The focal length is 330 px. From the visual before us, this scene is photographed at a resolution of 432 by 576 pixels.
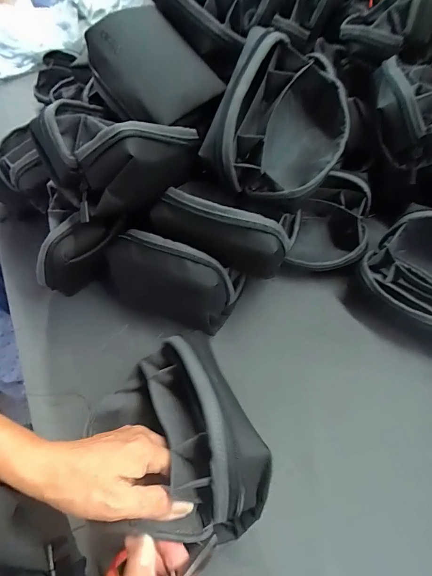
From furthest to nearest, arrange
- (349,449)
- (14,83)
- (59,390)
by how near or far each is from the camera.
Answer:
1. (14,83)
2. (349,449)
3. (59,390)

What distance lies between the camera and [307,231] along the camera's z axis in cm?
51.7

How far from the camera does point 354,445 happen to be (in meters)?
0.483

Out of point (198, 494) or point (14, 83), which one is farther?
point (14, 83)

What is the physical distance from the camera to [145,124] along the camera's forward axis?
1.043 ft

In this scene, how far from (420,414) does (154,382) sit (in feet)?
1.352

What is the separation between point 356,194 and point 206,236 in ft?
0.859

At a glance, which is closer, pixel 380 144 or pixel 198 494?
pixel 198 494

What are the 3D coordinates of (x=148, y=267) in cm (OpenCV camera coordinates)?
(-7.8, -2.4, 38.0)

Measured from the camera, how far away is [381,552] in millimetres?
416

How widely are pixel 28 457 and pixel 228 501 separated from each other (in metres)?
0.143

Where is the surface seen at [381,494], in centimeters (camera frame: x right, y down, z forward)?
(23.0, 28.7, 45.2)

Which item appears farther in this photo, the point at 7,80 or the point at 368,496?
the point at 7,80

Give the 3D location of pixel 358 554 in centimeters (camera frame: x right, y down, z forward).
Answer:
(18.3, 34.2, 41.9)

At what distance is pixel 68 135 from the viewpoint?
355 mm

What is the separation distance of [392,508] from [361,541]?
60 mm

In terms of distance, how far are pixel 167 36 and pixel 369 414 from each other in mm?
609

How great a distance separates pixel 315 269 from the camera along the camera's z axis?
474mm

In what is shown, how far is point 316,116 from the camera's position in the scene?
1.298ft

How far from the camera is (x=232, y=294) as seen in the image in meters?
0.426

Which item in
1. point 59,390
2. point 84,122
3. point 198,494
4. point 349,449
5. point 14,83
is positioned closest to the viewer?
point 198,494

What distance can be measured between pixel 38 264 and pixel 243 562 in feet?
1.513

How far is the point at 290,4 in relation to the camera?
1.491ft
